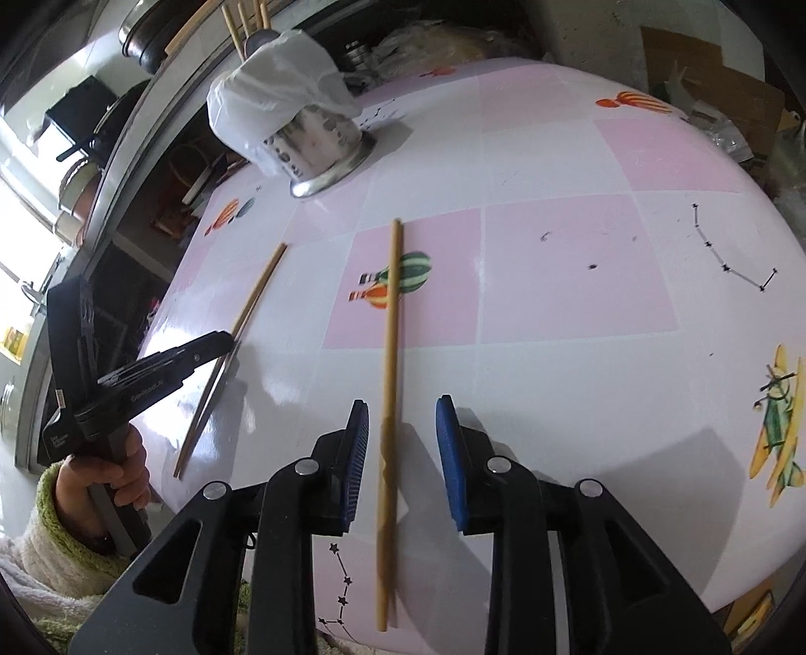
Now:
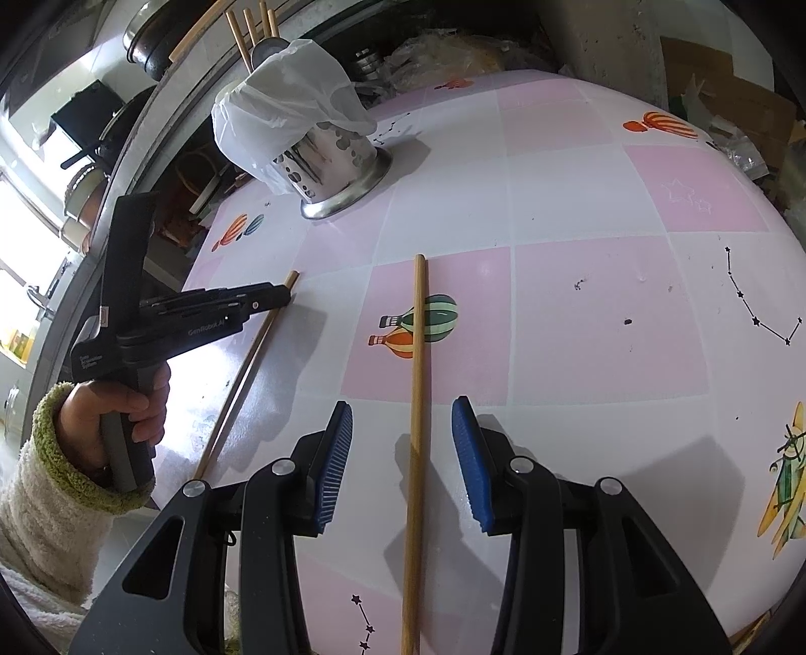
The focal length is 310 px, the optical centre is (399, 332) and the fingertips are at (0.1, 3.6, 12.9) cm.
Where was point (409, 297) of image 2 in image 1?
[386, 256]
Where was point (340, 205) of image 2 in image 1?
[326, 184]
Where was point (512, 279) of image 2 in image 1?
[482, 235]
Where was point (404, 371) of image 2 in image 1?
[380, 320]
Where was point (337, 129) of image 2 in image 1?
[324, 112]
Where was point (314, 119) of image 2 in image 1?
[302, 102]
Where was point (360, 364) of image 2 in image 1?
[342, 318]
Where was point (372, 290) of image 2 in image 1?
[354, 253]
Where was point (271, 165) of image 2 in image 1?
[262, 147]
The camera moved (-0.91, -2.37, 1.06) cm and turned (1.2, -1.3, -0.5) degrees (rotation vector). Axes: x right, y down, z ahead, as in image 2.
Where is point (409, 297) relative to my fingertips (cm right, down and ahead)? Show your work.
Same point in image 1: (386, 256)
Lens distortion: small
Without the rotation = (386, 256) rotated by (-1.2, 1.3, 0.5) degrees = (394, 263)
Shift in y = 263 − 297 = -34 px
Pixels from centre = 263 − 332 = -69 px
Depth = (focal length × move down − pixels from centre × move ahead) / shift = (310 × (-2.37) − (-69) × 1.06) / (-34) = (-734.7 − (-73.14)) / (-34) = -661.56 / (-34) = 19.5 cm
Right of the camera = (x − centre x) × depth / focal length = (409 − 399) × 19.5 / 310 = 0.6 cm
Down from the camera = (y − centre y) × depth / focal length = (297 − 332) × 19.5 / 310 = -2.2 cm
Offset = (right, down, depth) − fingertips = (0.6, -2.2, 19.5) − (0.1, 3.6, 12.9) = (0.5, -5.8, 6.6) cm
Would closing now pinch that exact spot? no
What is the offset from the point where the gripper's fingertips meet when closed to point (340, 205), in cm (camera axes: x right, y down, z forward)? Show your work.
Same point in image 1: (326, 184)
Lens distortion: too large to triangulate
Depth by eye ≈ 28.2 cm
Right of the camera ≈ -5.7 cm
Down from the camera ≈ -12.5 cm
Offset = (right, down, depth) − fingertips = (-5.7, -12.5, 28.2) − (0.1, 3.6, 12.9) = (-5.8, -16.1, 15.3) cm
Would closing now pinch that exact spot? no
